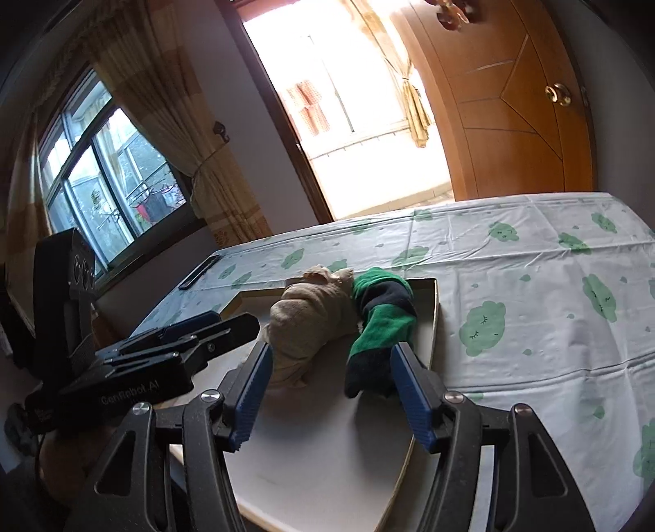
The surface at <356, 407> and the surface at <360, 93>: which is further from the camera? The surface at <360, 93>.
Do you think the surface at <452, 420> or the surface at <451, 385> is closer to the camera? The surface at <452, 420>.
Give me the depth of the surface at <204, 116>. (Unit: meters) Roughly 0.899 m.
